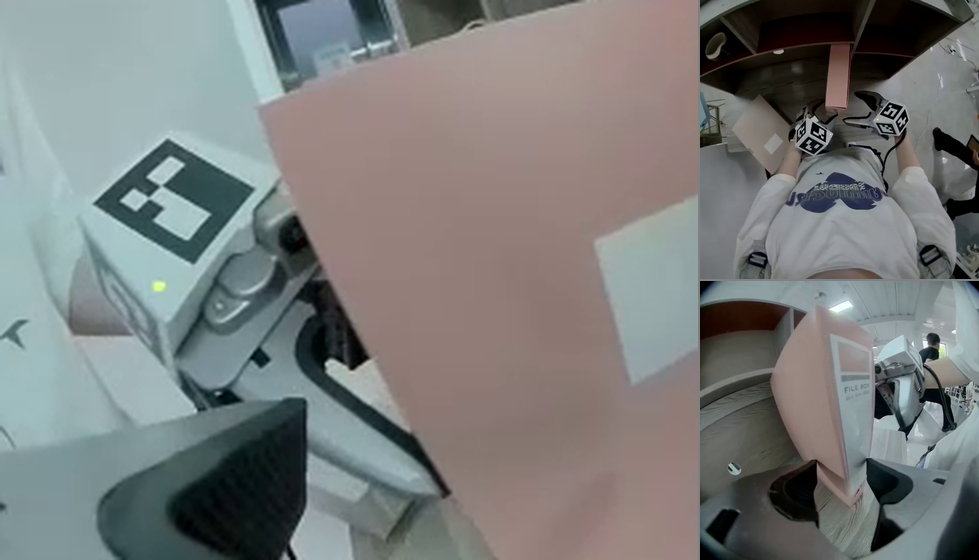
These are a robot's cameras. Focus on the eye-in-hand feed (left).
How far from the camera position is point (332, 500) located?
378mm

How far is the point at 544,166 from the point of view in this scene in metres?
0.097

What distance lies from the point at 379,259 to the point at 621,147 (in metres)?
0.077

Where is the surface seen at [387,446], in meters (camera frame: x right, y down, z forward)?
(0.012, 0.063, 0.153)

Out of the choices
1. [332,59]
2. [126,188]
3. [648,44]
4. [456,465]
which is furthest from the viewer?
[332,59]

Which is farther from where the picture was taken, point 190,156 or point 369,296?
point 190,156

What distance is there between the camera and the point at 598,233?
0.100 m

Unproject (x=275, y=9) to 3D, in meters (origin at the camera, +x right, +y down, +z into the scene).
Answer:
(-0.765, -2.224, 3.108)

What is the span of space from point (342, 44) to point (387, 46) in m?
0.405

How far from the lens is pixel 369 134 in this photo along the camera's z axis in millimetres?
102

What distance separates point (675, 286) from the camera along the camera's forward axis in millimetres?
100

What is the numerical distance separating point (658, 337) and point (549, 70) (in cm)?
9.4

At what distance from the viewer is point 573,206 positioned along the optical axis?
9.9 cm

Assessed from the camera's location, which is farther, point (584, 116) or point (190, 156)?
point (190, 156)

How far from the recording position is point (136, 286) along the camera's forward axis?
157 millimetres

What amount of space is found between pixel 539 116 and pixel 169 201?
15.2 centimetres

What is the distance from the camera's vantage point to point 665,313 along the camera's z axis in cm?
10.3

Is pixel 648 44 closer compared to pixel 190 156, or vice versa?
pixel 648 44

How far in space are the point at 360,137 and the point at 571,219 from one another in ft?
0.207

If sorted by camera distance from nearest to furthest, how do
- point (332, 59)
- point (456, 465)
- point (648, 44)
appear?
1. point (648, 44)
2. point (456, 465)
3. point (332, 59)

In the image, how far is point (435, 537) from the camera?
318mm

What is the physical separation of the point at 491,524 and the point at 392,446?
0.046 m

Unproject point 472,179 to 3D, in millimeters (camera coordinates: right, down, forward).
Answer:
(32, -26, 101)
